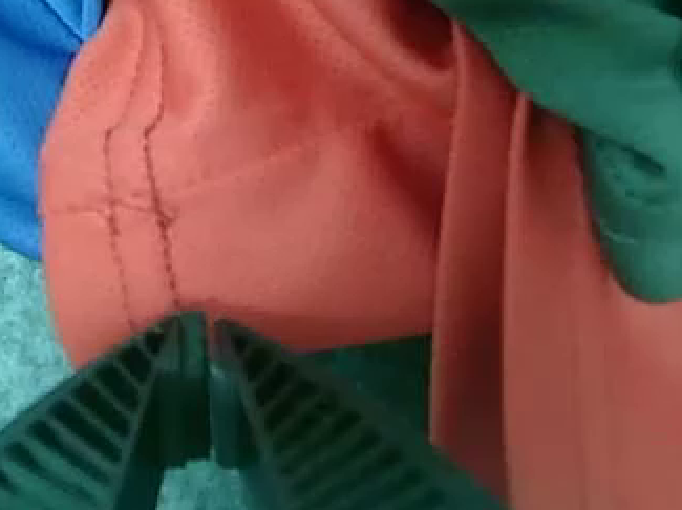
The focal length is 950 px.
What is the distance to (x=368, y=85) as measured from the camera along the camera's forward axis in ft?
0.421

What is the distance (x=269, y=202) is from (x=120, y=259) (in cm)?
2.2

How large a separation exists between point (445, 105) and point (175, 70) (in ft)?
0.121

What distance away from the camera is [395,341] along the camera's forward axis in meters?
0.149

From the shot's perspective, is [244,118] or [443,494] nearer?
[443,494]

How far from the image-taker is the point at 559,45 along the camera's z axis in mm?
116

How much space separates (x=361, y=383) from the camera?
148 mm

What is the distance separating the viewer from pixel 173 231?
130mm

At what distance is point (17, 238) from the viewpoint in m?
0.140

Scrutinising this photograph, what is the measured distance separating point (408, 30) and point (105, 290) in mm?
55

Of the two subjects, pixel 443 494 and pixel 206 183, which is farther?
pixel 206 183

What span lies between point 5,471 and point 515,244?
0.067m

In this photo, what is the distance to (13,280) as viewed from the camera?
15.4 centimetres

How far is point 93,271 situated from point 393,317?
0.042 meters

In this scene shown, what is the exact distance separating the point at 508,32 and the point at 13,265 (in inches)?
3.49

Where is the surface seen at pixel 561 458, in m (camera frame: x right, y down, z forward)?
(0.028, 0.026, 0.129)

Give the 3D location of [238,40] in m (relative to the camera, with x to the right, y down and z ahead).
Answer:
(-0.014, -0.029, 0.125)

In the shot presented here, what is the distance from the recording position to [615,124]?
116 millimetres

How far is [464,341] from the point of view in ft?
0.416

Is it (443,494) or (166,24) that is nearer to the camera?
(443,494)

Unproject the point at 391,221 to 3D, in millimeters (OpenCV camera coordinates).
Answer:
(7, -5, 131)
